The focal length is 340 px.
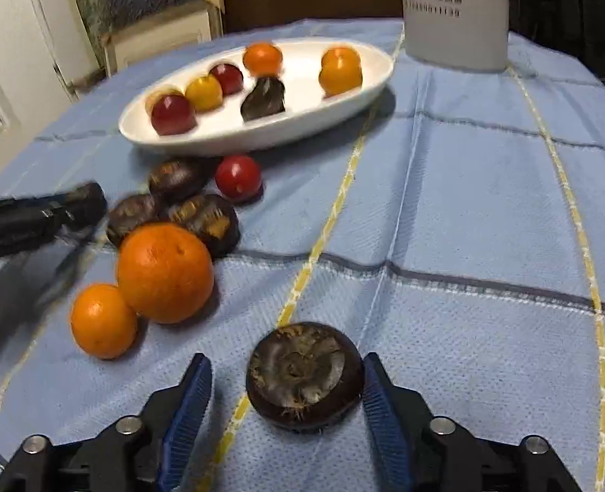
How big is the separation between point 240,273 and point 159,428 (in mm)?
103

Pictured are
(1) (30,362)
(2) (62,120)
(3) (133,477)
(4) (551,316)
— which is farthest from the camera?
(2) (62,120)

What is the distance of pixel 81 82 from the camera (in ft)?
3.843

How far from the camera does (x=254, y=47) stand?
32.6 cm

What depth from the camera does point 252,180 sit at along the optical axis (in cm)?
19.7

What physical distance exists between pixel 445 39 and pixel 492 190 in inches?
9.71

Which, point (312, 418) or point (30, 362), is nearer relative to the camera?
point (312, 418)

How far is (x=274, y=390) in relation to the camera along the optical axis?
107mm

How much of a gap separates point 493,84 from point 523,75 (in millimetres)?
72

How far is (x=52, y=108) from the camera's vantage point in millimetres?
1083

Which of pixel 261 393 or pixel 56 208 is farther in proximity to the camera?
pixel 56 208

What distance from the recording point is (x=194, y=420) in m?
0.090

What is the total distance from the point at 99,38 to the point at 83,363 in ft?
5.571

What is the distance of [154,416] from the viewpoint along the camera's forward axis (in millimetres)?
76

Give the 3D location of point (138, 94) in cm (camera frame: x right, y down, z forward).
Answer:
(-25.5, -24.7, 45.2)

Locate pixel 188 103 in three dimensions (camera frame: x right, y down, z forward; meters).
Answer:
(-0.096, -0.124, 0.261)

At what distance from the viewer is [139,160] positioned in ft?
0.920

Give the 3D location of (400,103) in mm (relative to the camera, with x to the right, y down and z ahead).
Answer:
(87, -127, 273)

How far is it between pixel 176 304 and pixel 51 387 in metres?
0.098

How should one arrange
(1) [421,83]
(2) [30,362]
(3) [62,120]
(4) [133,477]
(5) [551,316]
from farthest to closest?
(3) [62,120] > (1) [421,83] > (2) [30,362] > (5) [551,316] > (4) [133,477]

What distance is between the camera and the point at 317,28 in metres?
0.522

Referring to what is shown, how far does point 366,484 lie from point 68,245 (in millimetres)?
256

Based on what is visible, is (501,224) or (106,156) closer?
(501,224)
